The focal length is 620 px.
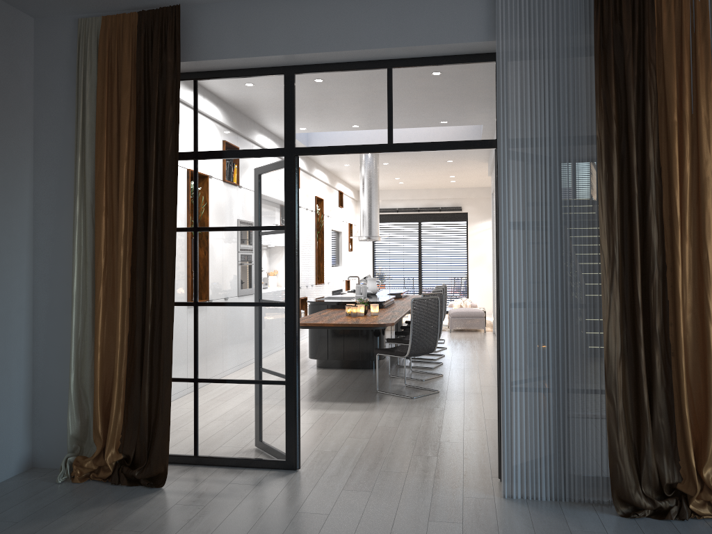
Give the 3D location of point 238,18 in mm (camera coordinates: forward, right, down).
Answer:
(3990, -763, -1505)

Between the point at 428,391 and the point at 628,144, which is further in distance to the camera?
the point at 428,391

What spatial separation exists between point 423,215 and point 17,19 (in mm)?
13179

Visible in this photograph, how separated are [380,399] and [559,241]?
3197 mm

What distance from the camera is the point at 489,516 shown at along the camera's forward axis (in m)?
3.33

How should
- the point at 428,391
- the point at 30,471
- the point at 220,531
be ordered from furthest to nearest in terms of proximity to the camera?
the point at 428,391, the point at 30,471, the point at 220,531

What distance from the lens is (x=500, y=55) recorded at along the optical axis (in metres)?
3.66

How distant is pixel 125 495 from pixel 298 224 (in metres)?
1.96

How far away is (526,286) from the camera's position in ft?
11.8

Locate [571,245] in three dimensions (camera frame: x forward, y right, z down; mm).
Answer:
(3554, 1245, -29)

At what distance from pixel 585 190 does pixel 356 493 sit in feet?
7.33

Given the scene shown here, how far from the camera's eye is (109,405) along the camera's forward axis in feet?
13.1

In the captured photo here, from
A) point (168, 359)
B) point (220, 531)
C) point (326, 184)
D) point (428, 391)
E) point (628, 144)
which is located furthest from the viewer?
point (326, 184)

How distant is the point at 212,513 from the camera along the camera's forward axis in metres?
3.39

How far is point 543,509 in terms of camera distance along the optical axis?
342 cm

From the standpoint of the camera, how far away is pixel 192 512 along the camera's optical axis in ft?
11.2

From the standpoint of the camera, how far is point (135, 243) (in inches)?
157

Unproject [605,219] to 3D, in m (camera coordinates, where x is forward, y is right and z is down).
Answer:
(3.41, 1.38, -0.17)

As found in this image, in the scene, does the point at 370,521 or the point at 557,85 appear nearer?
the point at 370,521

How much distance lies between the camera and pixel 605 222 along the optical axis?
341 cm

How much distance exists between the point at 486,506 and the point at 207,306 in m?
2.18

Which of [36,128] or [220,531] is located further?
[36,128]

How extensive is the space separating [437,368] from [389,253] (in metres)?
9.12
